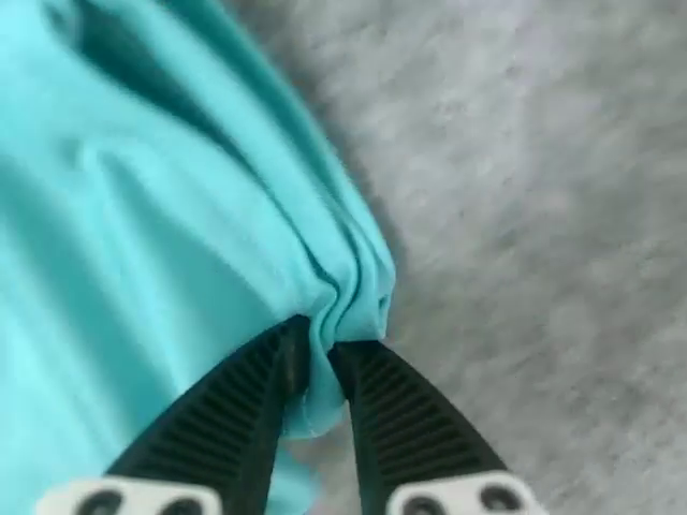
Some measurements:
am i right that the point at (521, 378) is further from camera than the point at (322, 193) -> yes
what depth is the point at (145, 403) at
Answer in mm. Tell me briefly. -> Roughly 136 mm from the viewpoint.
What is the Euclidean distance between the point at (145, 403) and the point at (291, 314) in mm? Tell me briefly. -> I'd say 48 mm.
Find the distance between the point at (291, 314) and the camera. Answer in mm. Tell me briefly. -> That's 130 mm.
